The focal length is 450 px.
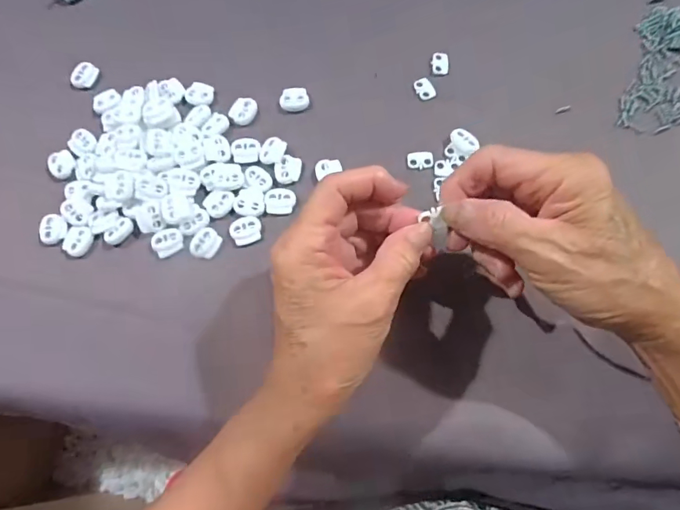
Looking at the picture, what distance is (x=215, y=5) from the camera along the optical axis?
2.134ft

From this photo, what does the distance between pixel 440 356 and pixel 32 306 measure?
372mm

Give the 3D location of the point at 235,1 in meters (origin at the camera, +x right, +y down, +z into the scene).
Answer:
(-0.153, -0.373, 0.661)

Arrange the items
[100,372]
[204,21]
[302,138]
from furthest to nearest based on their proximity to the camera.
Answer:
[302,138]
[204,21]
[100,372]

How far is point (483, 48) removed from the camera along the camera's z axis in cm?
66.5

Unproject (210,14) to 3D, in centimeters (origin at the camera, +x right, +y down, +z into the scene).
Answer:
(-18.8, -34.8, 65.1)

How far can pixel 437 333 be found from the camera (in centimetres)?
29.6

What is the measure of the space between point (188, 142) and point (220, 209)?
0.056 meters

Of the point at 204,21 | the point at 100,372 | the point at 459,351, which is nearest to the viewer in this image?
the point at 459,351

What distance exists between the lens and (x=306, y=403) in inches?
8.54

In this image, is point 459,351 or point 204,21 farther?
point 204,21

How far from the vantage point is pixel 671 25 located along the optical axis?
0.342 meters

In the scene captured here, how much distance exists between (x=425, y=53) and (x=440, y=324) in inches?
21.82

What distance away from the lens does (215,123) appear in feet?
1.118

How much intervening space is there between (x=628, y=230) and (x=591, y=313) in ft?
0.134

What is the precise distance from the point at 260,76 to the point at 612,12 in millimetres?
486

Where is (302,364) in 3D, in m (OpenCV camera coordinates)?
(-0.018, 0.052, 0.213)

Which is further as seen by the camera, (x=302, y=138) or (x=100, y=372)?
(x=302, y=138)

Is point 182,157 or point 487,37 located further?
point 487,37

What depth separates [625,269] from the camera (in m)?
0.202

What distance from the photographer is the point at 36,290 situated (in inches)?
16.62

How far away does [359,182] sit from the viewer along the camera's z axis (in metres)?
0.229

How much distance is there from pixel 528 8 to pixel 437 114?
0.620 feet
